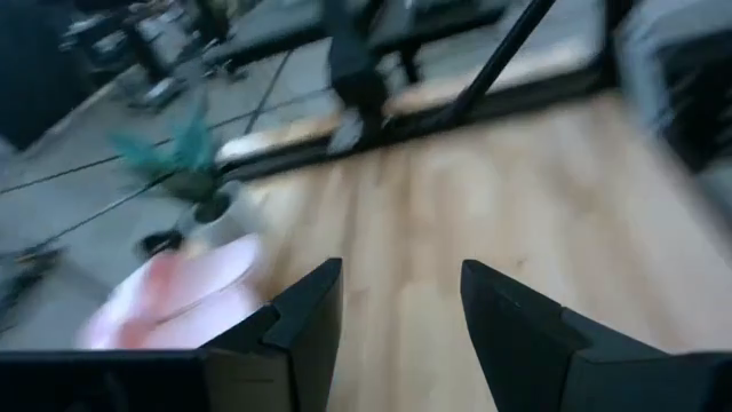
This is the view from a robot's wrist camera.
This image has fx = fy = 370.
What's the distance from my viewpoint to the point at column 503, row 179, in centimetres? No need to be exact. 49 cm
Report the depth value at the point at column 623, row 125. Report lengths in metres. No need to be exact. 0.48 m
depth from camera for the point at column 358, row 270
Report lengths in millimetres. 473 mm
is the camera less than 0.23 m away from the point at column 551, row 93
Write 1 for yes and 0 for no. 0
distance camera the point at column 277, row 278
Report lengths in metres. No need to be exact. 0.51 m
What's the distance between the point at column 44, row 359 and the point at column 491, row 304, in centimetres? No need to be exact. 8 cm
